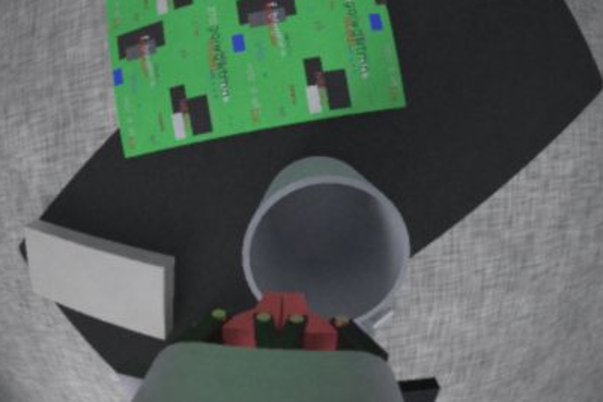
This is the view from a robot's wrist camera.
Is the box near [101, 277] at a distance of less than 41 centimetres from the tips of the gripper fingers?
Answer:
Yes
How far to the side of the end effector does the book lie? Answer in a sentence.
Answer:
Seen from the wrist camera, the book is offset from the fingertips by 2.5 centimetres left.
What is the two-direction offset between the gripper axis and the spot at [400, 356]? Answer in a sentence.
Answer:
In the wrist camera view, aligning the jaws with the spot at [400, 356] takes a move of 9.5 centimetres right and 12.0 centimetres down.
Determine the left-right offset of the spot at [594, 237] from the fingertips. Answer in a sentence.
Answer:
To line the gripper up with the spot at [594, 237], it needs to move 30.2 centimetres right.
The mug within 20 centimetres of the fingers' ends?
Answer:
Yes
Need the vertical delta between the gripper's pointing axis and the book in gripper coordinates. Answer in a sentence.
Answer:
Looking through the wrist camera, the vertical separation between the gripper's forward line and the book is 12.7 centimetres up.
The book: how far in front of the fingers, along the direction the hand points? Answer in a sentence.
Answer:
Moving straight along its axis, the tool tip reaches the level of the book after 9.6 centimetres.
